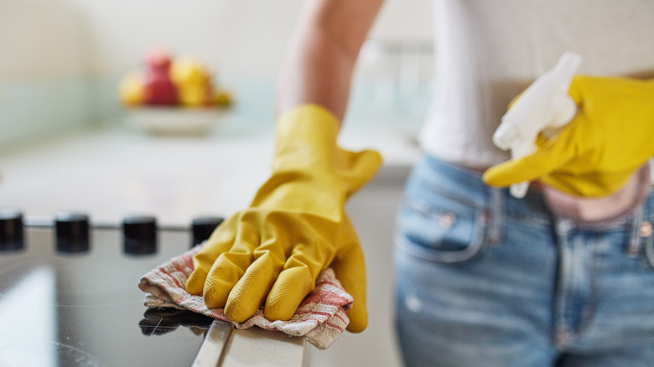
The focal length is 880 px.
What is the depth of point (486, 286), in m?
1.202
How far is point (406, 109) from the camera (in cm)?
242.6
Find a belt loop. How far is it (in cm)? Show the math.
Position in the image: (636, 232)
Edge pixels: (631, 256), (642, 204)
Size in pixels = √((642 − 631)² + (256 − 204)²) = 53 px
True size ≈ 6.8 cm
Depth = focal length × true size / size in pixels = 880 × 6.8 / 53 = 112.9 cm
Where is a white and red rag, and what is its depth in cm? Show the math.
Position in the image: (303, 323)
Edge pixels: (140, 281), (348, 318)
Size in pixels = √((348 − 140)² + (318 − 281)²) = 211 px
True size ≈ 19.3 cm
Depth = focal length × true size / size in pixels = 880 × 19.3 / 211 = 80.5 cm
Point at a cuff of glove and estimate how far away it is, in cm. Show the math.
Position in the image: (307, 126)
Edge pixels: (275, 128), (339, 125)
Size in pixels = √((339 − 275)² + (128 − 125)²) = 64 px
True size ≈ 7.5 cm
Depth = focal length × true size / size in pixels = 880 × 7.5 / 64 = 103.1 cm
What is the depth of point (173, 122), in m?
2.180
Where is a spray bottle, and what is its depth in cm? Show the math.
Position in the image: (538, 112)
Edge pixels: (510, 189), (575, 54)
Size in pixels = √((575 − 510)² + (189 − 54)²) = 150 px
True size ≈ 14.9 cm
Depth = focal length × true size / size in pixels = 880 × 14.9 / 150 = 87.4 cm
